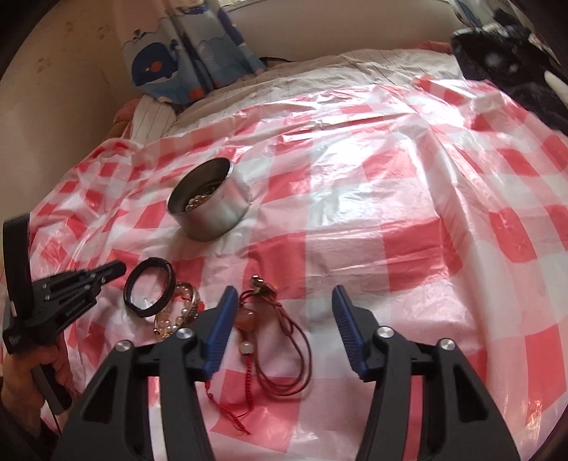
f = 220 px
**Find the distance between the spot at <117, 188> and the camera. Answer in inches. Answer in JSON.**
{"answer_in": 17.9}

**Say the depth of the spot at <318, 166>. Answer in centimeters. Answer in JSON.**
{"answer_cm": 23.7}

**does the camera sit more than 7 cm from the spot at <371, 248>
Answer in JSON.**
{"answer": true}

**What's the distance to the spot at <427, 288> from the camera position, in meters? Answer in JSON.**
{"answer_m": 0.115}

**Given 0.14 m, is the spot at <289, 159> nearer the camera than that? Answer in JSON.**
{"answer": false}

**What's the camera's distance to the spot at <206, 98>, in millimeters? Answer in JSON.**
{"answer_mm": 695}

